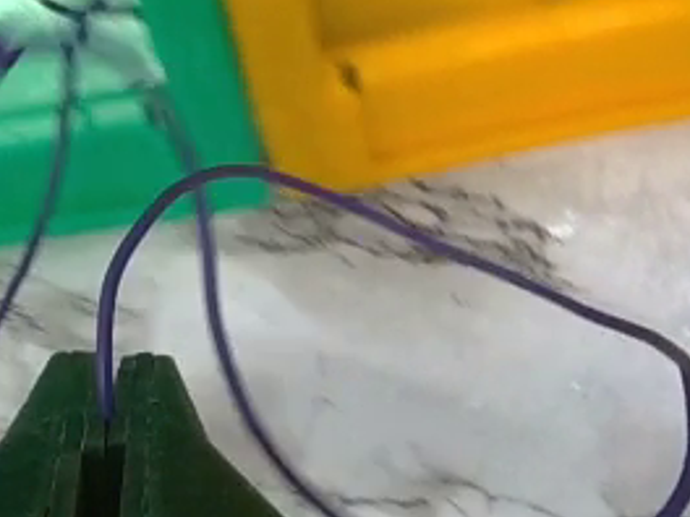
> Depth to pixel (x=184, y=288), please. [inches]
8.0 inches
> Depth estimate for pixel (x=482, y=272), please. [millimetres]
202 millimetres
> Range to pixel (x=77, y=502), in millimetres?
86 millimetres
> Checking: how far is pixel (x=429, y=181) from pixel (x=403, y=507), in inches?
2.5 inches
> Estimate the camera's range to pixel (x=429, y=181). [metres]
0.200 metres
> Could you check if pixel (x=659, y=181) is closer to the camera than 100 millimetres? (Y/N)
N
